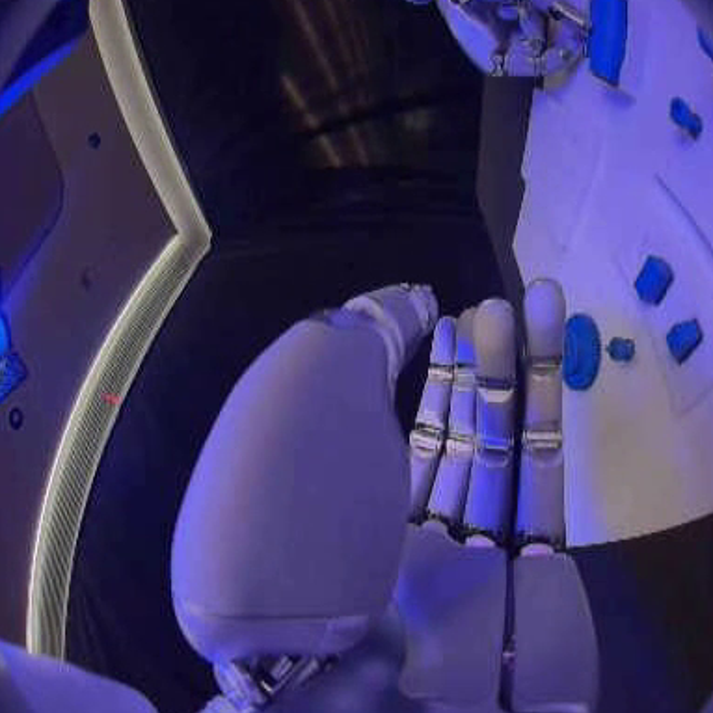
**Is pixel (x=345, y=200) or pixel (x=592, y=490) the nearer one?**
pixel (x=592, y=490)

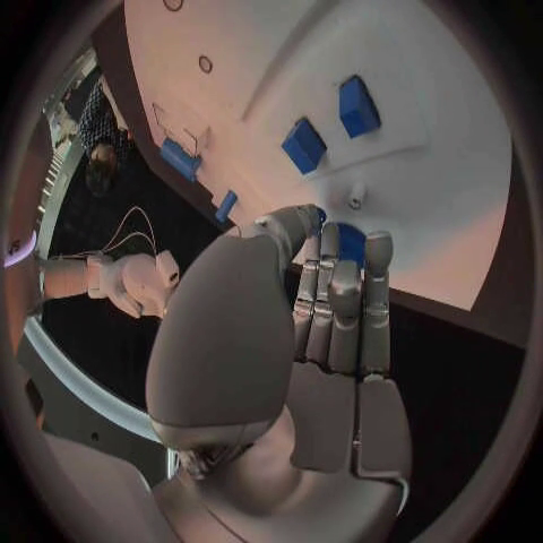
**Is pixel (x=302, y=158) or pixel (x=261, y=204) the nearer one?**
pixel (x=302, y=158)

